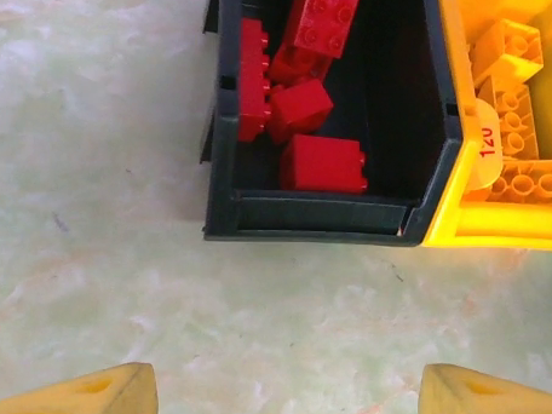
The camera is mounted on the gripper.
From the camera's point of view, which is nearer: the spot at <234, 207> or the spot at <459, 407>?
the spot at <459, 407>
Estimate how far from the lens the black bin at <312, 216> is. (Unit: cm)
24.0 cm
What depth does the camera see the spot at <150, 275> at (cm)?
24.9 cm
